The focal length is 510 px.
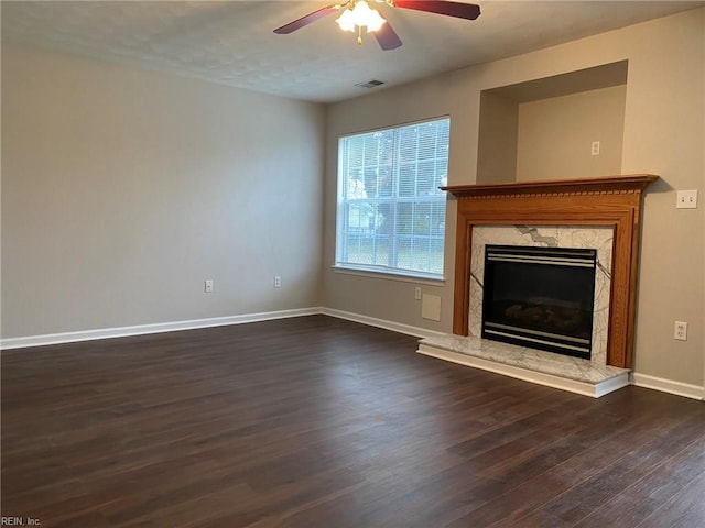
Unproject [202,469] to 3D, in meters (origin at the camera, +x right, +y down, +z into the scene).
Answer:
(-0.66, 0.91, 2.27)

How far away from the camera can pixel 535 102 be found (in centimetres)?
474

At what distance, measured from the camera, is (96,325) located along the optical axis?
4.71m

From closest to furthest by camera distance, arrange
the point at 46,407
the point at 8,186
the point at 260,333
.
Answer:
the point at 46,407, the point at 8,186, the point at 260,333

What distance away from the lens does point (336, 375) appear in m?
3.72

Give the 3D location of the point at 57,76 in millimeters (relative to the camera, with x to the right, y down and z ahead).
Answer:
(-2501, -1594, 4367)

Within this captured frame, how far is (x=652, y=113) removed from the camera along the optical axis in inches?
140

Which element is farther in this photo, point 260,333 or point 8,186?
point 260,333

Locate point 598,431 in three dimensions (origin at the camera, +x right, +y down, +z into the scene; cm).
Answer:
(134, 92, 281)

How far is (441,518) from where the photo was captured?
6.31ft

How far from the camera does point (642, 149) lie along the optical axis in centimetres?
360

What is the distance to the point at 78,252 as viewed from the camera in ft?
15.0

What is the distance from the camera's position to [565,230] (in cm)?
400

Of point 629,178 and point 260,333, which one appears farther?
point 260,333

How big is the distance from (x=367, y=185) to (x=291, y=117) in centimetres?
118

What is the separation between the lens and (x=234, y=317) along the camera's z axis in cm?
561

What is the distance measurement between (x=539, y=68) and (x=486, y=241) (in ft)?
4.82

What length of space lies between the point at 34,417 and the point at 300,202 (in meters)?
3.80

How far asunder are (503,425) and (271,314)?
3.53 metres

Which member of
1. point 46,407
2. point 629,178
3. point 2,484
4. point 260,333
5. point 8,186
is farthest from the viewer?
point 260,333

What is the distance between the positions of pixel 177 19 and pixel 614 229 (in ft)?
11.3

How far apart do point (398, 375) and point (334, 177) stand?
10.2 feet

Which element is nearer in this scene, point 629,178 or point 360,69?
point 629,178
